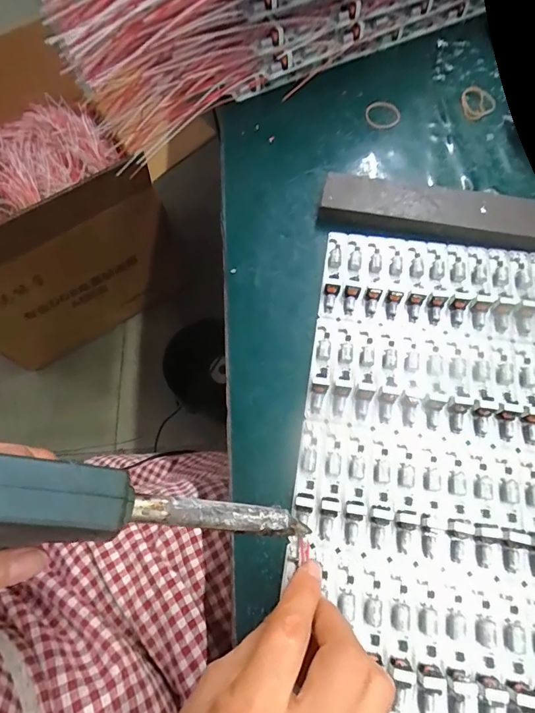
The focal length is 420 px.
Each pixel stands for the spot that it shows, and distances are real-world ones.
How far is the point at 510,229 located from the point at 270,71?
23.9 centimetres

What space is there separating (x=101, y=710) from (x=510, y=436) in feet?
0.962

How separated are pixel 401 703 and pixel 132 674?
164 mm

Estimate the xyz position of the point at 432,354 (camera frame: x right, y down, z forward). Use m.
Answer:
(0.112, -0.001, 0.286)

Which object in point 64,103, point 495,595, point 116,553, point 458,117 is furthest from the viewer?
point 64,103

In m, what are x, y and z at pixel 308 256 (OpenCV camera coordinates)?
(0.031, -0.076, 0.319)

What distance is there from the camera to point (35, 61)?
706 millimetres

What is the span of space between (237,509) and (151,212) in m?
0.724

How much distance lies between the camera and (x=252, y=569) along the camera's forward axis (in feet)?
0.807

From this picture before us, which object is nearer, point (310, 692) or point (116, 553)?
point (310, 692)

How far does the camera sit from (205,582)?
0.989ft

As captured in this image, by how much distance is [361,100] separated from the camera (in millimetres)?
369

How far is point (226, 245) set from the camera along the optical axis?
0.322 meters

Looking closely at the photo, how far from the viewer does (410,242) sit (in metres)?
0.318

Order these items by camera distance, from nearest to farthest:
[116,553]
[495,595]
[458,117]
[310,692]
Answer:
[310,692] < [495,595] < [116,553] < [458,117]

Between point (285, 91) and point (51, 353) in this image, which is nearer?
point (285, 91)

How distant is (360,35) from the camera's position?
37.4cm

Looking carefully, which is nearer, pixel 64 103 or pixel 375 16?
pixel 375 16

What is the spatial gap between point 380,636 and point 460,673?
43 millimetres

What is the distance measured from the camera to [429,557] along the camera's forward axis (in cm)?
24.2

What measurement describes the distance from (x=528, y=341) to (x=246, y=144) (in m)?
0.271

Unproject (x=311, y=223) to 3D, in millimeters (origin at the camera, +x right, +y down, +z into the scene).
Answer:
(35, -105, 329)

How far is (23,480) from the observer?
161 millimetres
